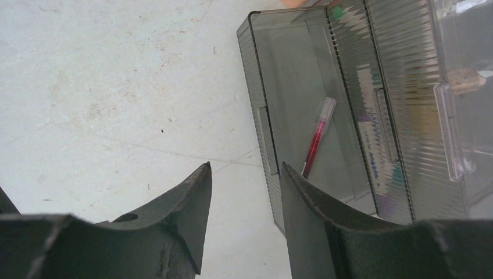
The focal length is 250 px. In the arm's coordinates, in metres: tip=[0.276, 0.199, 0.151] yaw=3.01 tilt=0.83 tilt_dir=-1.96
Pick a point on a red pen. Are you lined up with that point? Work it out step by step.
Red pen: pixel (329, 104)
Spot straight below the gripper: (213, 142)
Offset right in the picture ≈ 0.140 m
Offset up in the picture ≈ 0.045 m
Picture right, in the arm's axes = (cos(yaw), sin(yaw)) = (cos(3.01), sin(3.01)) = (-0.991, 0.131)
Picture up, in the arm's axes = (-sin(yaw), cos(yaw)) = (-0.131, -0.991)
Move = offset right × picture right + offset up × picture up = 0.140 × (-0.991, 0.131) + 0.045 × (-0.131, -0.991) = (-0.145, -0.026) m
New position = tip + move = (0.276, 0.199) + (-0.145, -0.026) = (0.131, 0.173) m
Distance to move = √((-0.145)² + (-0.026)²) = 0.147 m
Lined up (within 0.02 m)? 0.147 ≥ 0.02, so no
